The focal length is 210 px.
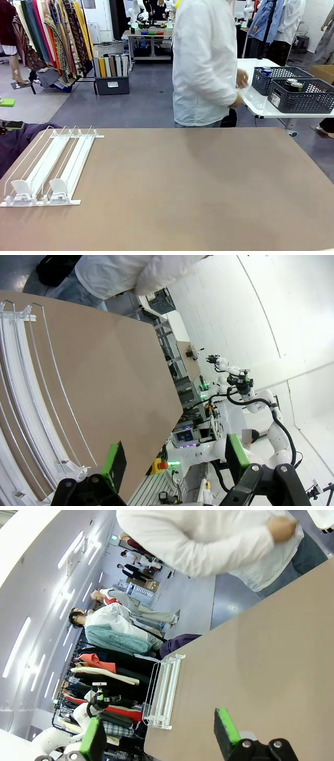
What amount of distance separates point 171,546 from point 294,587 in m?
0.389

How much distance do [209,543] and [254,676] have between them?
0.431 meters

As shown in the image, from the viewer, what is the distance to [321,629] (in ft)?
1.359

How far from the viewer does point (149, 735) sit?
107.5 cm

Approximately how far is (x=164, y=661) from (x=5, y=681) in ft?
10.063

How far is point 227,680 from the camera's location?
690mm

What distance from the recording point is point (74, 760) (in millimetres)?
83

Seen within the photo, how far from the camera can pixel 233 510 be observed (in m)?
0.574

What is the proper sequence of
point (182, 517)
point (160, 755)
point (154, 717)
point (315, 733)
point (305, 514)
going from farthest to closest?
point (305, 514) > point (154, 717) > point (160, 755) > point (182, 517) > point (315, 733)

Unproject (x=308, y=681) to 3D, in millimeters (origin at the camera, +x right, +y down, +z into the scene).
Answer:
(325, 103, 402)

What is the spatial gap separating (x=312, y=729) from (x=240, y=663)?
0.345 metres

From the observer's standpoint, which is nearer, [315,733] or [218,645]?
[315,733]

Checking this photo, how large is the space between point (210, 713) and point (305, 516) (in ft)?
6.462

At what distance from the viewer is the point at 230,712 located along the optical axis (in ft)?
2.002

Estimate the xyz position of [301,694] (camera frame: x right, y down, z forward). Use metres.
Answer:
(0.312, 0.133, 0.405)

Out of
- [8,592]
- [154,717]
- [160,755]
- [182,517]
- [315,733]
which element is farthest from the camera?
[8,592]

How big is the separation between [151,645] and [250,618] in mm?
1556

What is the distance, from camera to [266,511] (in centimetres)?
56.6

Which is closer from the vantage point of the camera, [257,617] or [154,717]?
[257,617]

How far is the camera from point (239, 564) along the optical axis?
22.94 inches

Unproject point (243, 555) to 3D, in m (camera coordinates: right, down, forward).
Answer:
(0.219, -0.231, 0.556)

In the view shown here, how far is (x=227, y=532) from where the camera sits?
59.9 centimetres

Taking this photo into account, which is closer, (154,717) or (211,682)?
(211,682)
